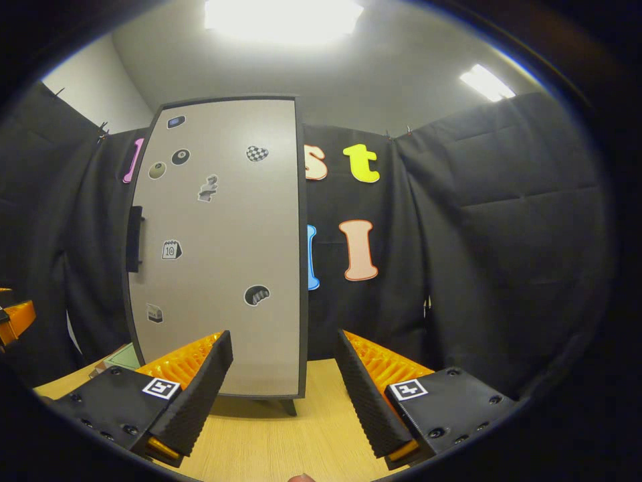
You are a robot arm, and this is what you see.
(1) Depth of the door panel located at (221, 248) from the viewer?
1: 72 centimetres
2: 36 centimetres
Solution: 2
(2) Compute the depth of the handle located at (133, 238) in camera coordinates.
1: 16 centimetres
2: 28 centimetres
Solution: 2
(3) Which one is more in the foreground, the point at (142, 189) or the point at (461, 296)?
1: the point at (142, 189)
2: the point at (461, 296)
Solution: 1
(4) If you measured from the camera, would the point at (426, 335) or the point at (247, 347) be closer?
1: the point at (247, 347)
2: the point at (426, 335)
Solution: 1
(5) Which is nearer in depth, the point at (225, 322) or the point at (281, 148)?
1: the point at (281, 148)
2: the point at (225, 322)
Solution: 2
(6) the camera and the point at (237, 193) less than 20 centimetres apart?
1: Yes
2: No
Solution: 2
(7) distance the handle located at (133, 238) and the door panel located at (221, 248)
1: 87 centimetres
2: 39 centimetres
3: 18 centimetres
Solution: 3
